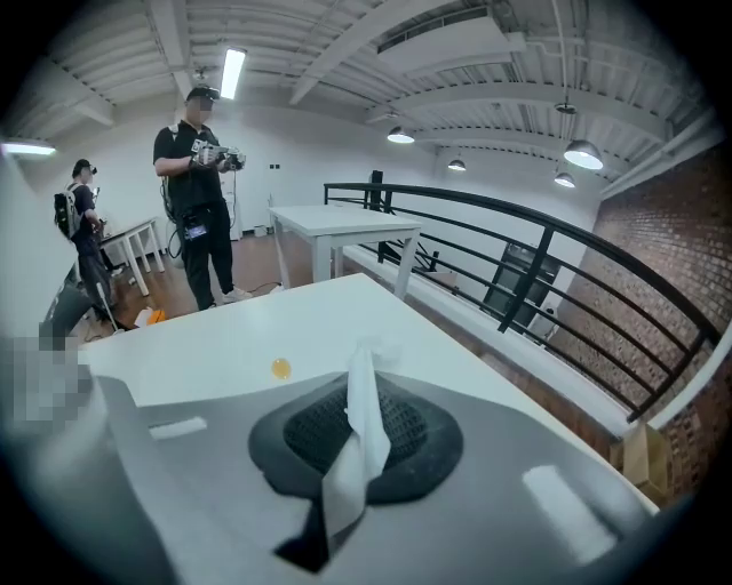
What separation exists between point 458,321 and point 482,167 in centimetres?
522.2

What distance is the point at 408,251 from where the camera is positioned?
827 millimetres

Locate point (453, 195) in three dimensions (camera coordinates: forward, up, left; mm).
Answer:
(1076, 648, -646)

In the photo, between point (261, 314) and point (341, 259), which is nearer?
point (261, 314)

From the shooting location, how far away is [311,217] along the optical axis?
669 millimetres

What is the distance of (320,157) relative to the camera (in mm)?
3098

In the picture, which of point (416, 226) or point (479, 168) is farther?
point (479, 168)

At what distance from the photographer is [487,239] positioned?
13.196 feet

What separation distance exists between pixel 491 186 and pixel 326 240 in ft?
18.218

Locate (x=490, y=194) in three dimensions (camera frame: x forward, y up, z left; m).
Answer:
(3.853, 2.553, -3.536)

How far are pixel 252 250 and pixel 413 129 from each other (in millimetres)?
4986

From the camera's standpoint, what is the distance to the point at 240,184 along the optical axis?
2.563 meters

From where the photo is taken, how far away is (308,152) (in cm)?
292.3

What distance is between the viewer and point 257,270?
1.813 meters

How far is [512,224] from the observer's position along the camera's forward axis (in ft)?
11.282

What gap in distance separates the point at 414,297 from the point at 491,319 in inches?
26.93

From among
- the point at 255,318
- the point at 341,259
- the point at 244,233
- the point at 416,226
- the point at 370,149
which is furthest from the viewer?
the point at 370,149
